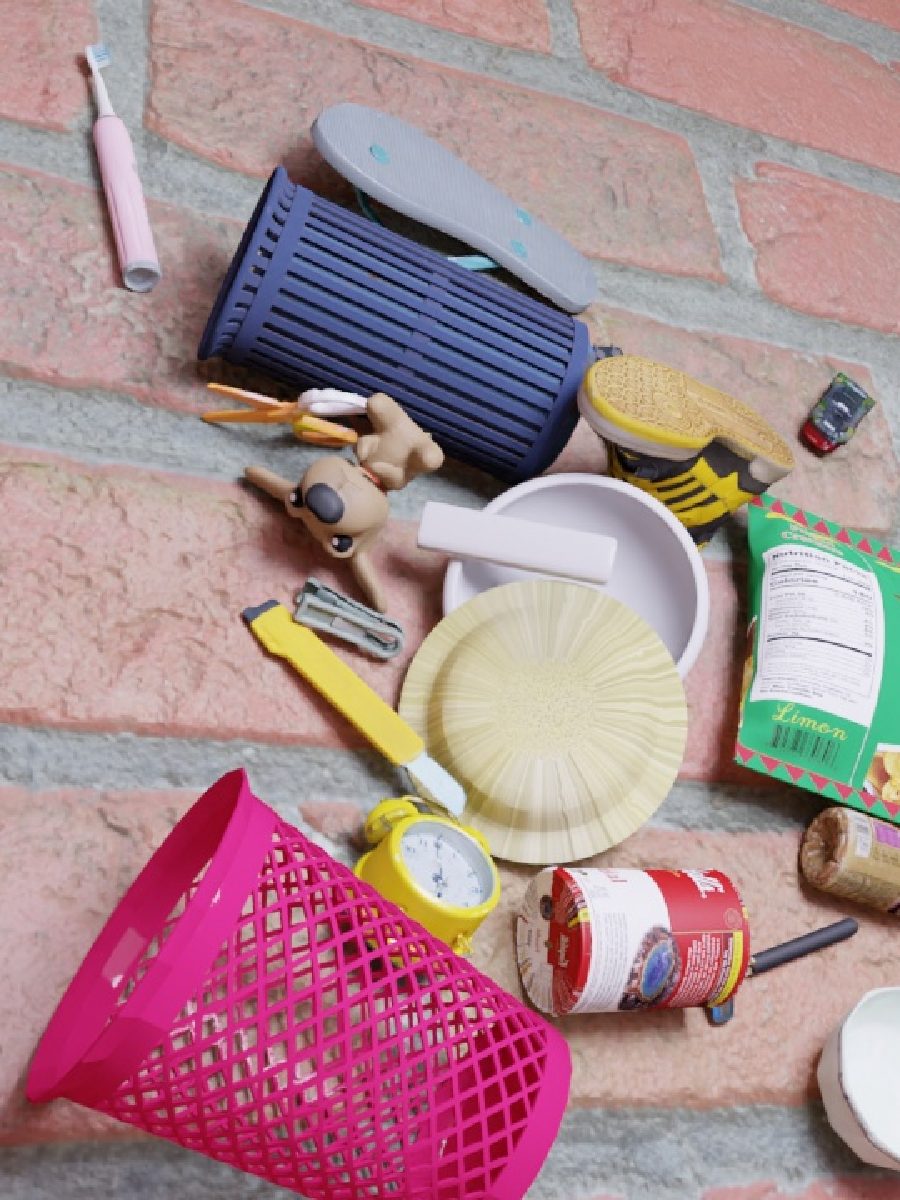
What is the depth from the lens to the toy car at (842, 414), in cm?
131.9
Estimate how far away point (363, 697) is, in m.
0.95
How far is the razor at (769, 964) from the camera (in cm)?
102.2
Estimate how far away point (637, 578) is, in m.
1.00
